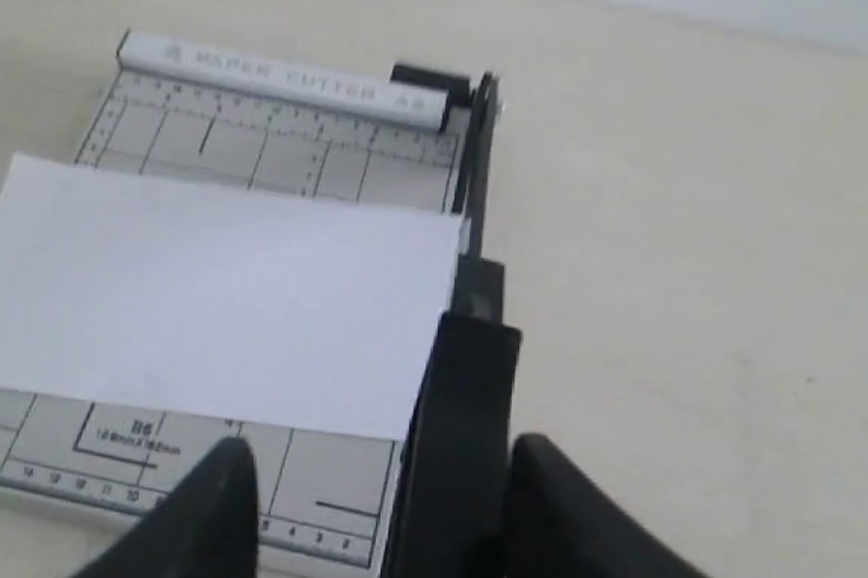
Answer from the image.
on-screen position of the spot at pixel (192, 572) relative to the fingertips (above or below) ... below
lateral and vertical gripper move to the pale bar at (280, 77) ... 0.049 metres to the left; 0.040 metres up
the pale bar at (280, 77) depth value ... 0.385 metres
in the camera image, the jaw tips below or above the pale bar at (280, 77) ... below
